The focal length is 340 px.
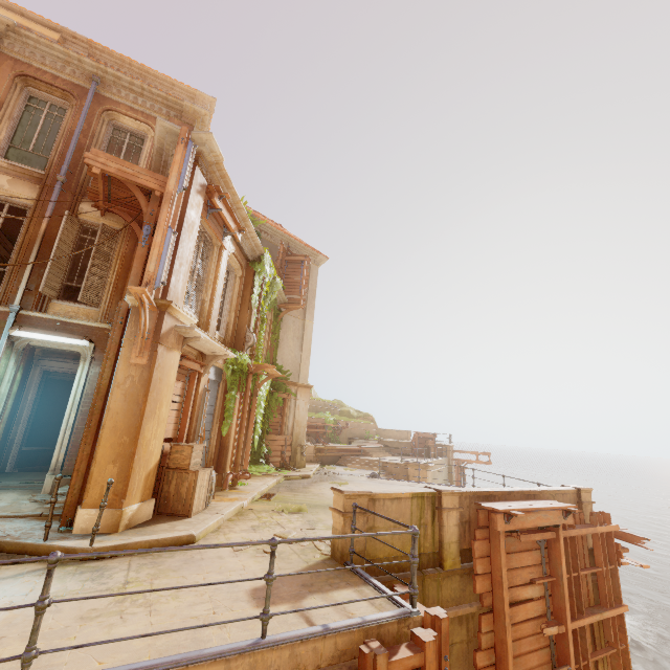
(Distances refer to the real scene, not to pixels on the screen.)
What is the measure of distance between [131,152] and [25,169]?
305 cm

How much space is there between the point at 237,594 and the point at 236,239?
9757 mm

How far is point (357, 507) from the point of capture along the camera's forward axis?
5938 millimetres

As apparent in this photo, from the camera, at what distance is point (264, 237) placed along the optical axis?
1891cm

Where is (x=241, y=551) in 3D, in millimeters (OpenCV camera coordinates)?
(-1722, 3973, 6156)

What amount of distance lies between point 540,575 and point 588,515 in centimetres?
281

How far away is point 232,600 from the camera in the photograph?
174 inches

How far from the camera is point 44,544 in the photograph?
17.6ft

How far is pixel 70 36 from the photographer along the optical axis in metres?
13.6

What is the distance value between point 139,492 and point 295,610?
4.65 m

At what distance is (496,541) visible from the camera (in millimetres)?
7152

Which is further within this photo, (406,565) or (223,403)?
(223,403)

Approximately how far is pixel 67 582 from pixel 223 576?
2044mm

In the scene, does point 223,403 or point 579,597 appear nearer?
point 579,597

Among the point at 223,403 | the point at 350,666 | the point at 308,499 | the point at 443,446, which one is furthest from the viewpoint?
the point at 443,446

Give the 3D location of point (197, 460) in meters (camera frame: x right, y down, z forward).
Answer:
(-3.38, 3.07, 8.22)

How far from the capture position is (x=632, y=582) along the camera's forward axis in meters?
26.8

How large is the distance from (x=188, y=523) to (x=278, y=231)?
15.6 metres

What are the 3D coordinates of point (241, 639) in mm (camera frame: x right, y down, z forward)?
(-1018, 3305, 3641)

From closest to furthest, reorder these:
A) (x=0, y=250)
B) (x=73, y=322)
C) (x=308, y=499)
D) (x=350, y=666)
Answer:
(x=350, y=666), (x=73, y=322), (x=308, y=499), (x=0, y=250)

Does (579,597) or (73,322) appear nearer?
(579,597)

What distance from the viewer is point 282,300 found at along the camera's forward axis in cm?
1880

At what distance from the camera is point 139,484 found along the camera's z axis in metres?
6.80
